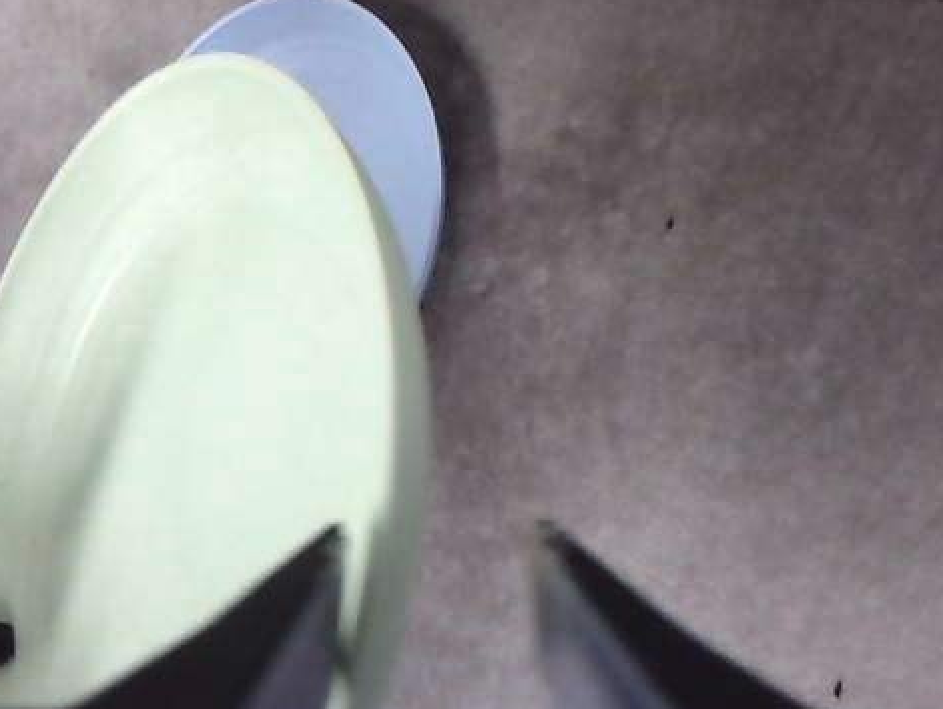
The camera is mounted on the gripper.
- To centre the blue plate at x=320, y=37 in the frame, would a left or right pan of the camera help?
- left
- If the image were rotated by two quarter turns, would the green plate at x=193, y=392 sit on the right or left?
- right
